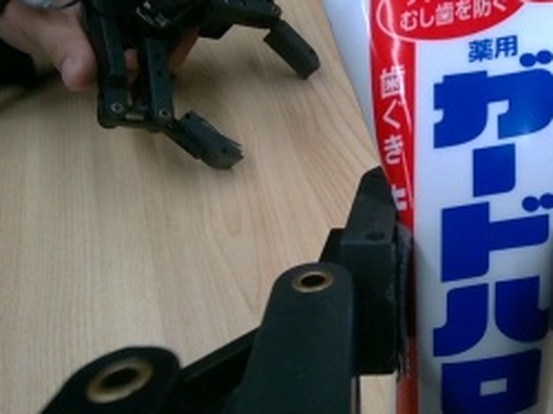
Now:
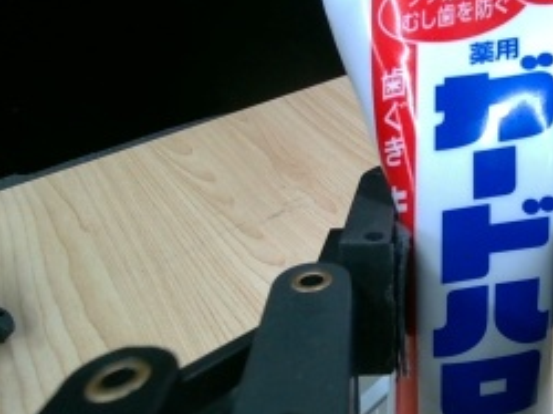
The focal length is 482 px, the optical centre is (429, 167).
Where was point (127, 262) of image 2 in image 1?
hidden
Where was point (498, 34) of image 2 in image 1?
moved
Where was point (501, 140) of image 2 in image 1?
moved
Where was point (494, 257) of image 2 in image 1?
moved
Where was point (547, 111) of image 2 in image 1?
moved
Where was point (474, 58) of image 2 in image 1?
moved
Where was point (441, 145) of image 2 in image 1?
moved
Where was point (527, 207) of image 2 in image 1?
moved
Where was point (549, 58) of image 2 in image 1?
moved
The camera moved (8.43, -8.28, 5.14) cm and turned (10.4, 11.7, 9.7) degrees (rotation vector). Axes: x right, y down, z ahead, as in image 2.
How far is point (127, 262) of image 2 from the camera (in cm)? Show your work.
Same point in image 1: hidden, so can't triangulate
Depth by eye: about 33.1 cm
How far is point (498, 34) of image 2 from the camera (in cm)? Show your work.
Same point in image 1: it moved, so can't triangulate
Depth by eye: about 7.3 cm
